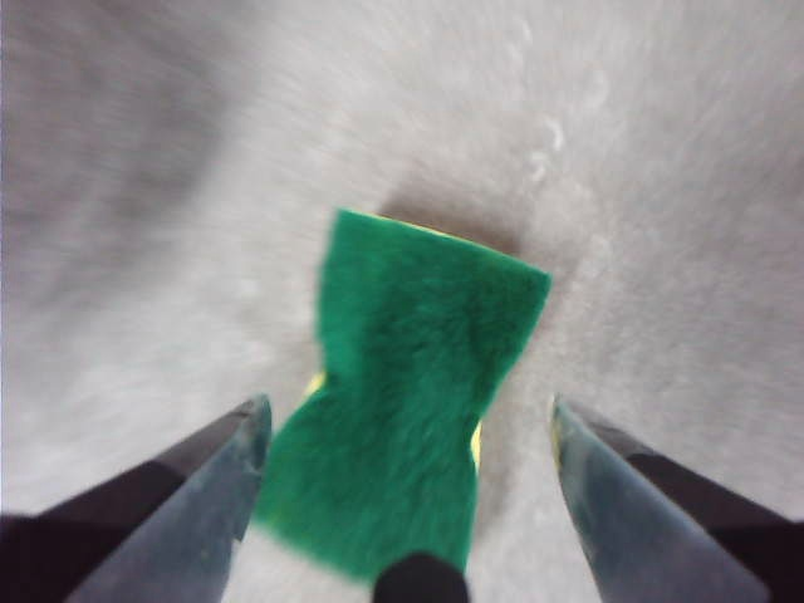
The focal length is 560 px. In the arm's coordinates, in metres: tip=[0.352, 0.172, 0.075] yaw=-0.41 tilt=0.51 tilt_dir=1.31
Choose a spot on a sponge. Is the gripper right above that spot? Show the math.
Sponge: pixel (429, 314)
Going straight down, the gripper lands at: (419, 403)
Gap right in the picture ≈ 0.003 m
Gap up in the picture ≈ 0.026 m
Picture right, in the arm's axes = (cos(yaw), sin(yaw)) = (cos(-0.41), sin(-0.41)) = (0.917, -0.399)
Picture up, in the arm's axes = (-sin(yaw), cos(yaw)) = (0.399, 0.917)
Move = gap right × picture right + gap up × picture up = 0.003 × (0.917, -0.399) + 0.026 × (0.399, 0.917) = (0.013, 0.023) m
Target = tip + move = (0.352, 0.172) + (0.013, 0.023) = (0.365, 0.195) m
Length of the move = √(0.013² + 0.023²) = 0.026 m
Lined up (within 0.02 m)? 0.026 ≥ 0.02, so no
